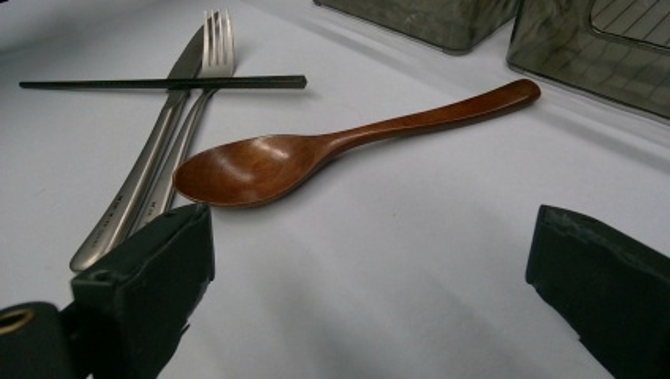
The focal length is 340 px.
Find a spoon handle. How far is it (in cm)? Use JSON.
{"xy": [517, 93], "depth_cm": 17.0}
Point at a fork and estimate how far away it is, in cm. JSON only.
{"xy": [217, 51], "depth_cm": 25.0}
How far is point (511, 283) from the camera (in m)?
0.120
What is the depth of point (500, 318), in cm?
11.4
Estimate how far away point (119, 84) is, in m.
0.243
